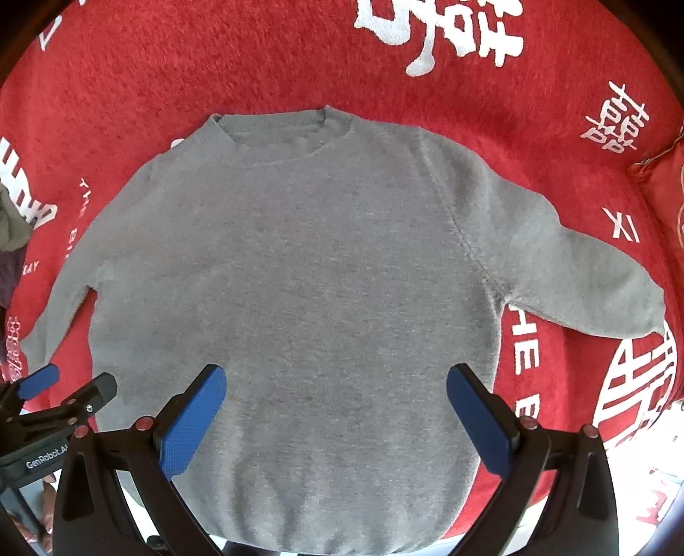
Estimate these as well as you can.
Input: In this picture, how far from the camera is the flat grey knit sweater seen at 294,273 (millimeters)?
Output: Relative to the camera, the flat grey knit sweater seen at 294,273 sits at a depth of 220 millimeters.
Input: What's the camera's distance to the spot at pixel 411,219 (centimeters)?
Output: The depth of the spot at pixel 411,219 is 22.9 centimeters.
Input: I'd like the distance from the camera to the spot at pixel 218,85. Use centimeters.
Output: The z-distance from the camera to the spot at pixel 218,85 is 20.8 centimeters.
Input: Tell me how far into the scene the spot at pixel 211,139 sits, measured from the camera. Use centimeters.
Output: The camera sees the spot at pixel 211,139 at a depth of 25.8 centimeters.
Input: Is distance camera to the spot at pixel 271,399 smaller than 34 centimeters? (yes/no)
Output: yes
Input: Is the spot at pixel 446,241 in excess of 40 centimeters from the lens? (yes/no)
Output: no
